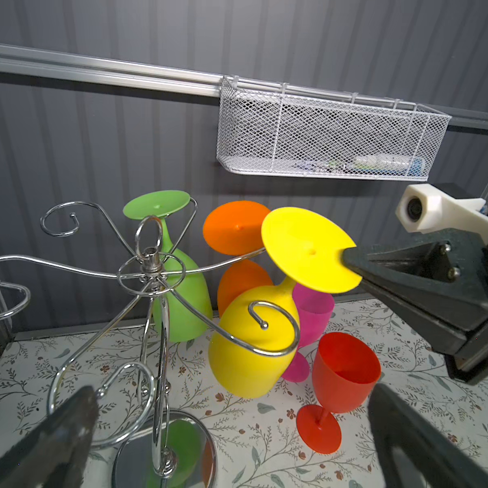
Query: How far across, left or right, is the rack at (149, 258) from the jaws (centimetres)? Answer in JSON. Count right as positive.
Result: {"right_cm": -6.5}
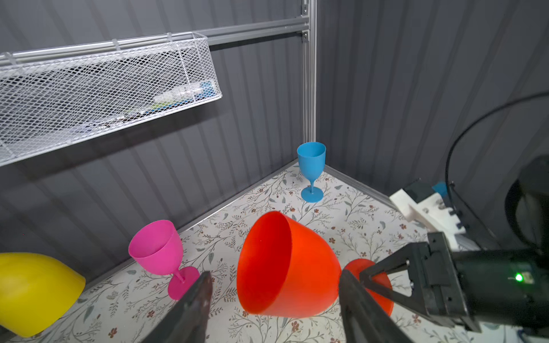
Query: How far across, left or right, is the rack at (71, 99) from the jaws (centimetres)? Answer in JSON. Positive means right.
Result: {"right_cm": -32.8}
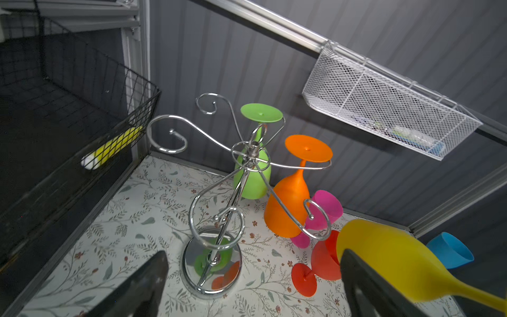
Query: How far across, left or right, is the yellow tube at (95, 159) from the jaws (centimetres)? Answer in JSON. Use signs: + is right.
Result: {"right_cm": -16.9}
